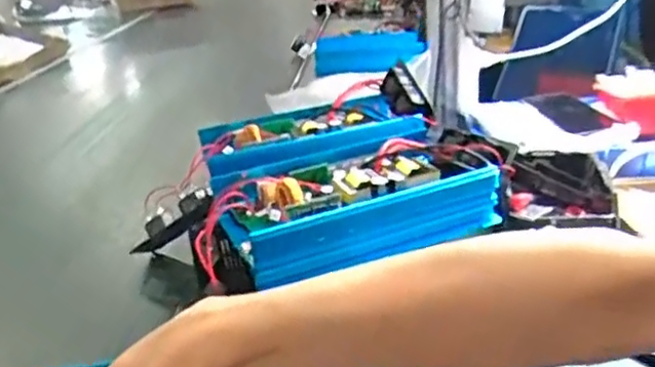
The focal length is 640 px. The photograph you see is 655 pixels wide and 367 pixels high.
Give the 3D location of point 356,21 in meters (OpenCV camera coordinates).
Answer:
(0.089, -0.498, 1.968)

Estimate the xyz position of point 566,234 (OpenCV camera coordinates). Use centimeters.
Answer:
(25.5, 5.4, 68.7)

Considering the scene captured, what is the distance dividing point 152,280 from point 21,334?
64.0 cm

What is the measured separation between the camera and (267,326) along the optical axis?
0.949 feet

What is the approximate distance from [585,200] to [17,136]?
150.4 centimetres

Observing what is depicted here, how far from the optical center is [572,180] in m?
0.78

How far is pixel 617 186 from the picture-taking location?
767 millimetres

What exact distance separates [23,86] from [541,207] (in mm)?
1436

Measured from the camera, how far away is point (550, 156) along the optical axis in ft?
2.56

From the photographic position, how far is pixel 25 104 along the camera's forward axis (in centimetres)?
170.2

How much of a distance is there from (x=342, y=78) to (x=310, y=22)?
4.889 feet

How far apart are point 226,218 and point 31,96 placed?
4.170 feet

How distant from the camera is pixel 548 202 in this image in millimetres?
739

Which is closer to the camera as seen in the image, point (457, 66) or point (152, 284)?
point (152, 284)

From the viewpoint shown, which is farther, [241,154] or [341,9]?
[341,9]

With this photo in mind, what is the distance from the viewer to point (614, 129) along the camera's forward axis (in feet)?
2.60

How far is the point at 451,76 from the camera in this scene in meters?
0.94

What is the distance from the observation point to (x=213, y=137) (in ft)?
2.81

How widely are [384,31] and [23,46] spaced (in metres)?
0.95

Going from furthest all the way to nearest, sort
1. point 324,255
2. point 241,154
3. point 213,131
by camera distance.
point 213,131, point 241,154, point 324,255

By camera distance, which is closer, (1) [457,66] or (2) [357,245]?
(2) [357,245]

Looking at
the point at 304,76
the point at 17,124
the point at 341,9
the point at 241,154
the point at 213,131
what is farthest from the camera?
the point at 341,9

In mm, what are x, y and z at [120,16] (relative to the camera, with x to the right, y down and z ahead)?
(-804, -649, 2501)
